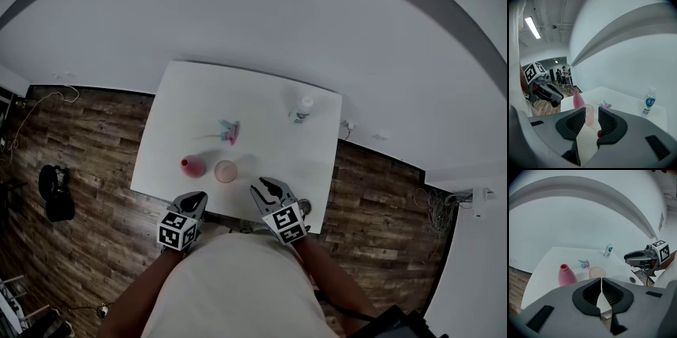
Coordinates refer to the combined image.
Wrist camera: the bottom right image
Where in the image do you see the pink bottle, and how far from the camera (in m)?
[566, 275], 0.142 m

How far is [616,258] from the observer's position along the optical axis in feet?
1.785

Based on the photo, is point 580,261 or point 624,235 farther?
point 624,235

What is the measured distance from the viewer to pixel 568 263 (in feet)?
1.176

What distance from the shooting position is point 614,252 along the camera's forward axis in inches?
31.65

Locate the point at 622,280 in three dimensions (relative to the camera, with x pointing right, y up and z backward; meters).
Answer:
(0.208, -0.196, -0.287)

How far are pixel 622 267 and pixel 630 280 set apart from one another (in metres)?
0.148

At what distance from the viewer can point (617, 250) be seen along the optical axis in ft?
2.635

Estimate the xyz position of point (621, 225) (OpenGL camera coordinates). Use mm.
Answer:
(398, 415, -586)

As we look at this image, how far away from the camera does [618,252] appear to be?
0.825 meters

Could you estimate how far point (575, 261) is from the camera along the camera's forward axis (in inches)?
15.56

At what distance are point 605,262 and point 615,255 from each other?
9.70 inches

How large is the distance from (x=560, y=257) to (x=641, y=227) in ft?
4.556

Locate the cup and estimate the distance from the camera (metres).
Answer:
(596, 272), 0.214 metres

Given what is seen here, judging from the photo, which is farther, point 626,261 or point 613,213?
point 613,213

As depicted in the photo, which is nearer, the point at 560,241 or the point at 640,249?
the point at 560,241

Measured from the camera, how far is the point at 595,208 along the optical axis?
44.3 centimetres

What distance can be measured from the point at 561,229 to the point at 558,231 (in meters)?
0.044

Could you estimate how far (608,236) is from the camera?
0.646 metres
